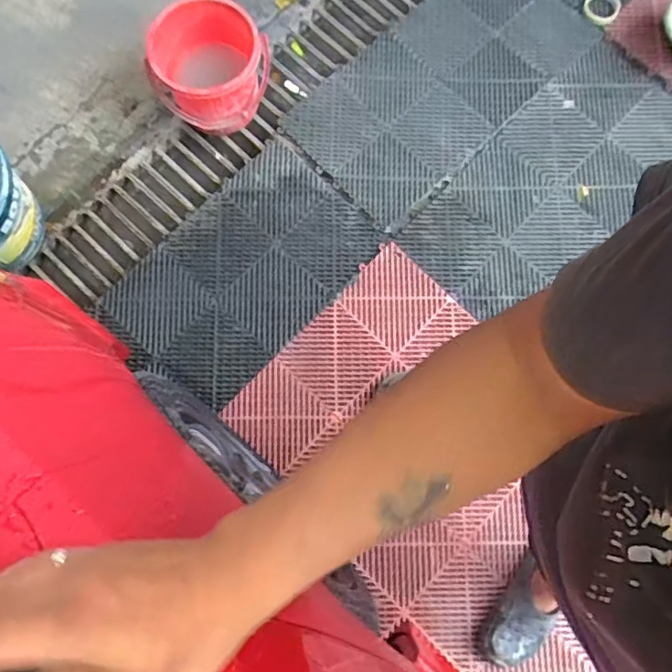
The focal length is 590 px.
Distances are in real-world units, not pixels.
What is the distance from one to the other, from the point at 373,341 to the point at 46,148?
39.01 inches

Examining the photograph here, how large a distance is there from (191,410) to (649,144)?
1350 millimetres

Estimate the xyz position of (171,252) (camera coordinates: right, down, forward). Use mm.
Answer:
(-399, -202, 1416)

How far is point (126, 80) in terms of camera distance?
158.2cm

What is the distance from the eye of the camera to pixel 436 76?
5.064 feet

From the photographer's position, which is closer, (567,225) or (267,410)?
(267,410)

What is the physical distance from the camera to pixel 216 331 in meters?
1.393

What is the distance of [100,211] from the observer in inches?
58.61

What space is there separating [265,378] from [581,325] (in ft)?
3.590

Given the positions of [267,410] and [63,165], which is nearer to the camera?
[267,410]

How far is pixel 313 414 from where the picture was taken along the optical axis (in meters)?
1.348

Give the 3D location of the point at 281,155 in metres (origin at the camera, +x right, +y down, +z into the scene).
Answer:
(-0.141, -0.461, 1.498)

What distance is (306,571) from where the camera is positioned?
13.11 inches

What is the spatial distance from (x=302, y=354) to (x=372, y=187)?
18.11 inches

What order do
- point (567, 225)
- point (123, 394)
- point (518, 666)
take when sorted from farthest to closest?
point (567, 225) > point (518, 666) > point (123, 394)

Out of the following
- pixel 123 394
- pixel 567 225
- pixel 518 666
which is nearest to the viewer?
pixel 123 394

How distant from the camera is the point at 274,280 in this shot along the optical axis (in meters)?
1.408

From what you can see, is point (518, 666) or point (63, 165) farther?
point (63, 165)

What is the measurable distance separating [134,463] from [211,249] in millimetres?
951

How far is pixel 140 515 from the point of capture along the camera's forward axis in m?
0.479

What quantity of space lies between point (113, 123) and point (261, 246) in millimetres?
512

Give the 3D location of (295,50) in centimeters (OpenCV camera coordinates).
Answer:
(-11.4, -80.3, 164.4)

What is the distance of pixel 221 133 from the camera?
1499 millimetres
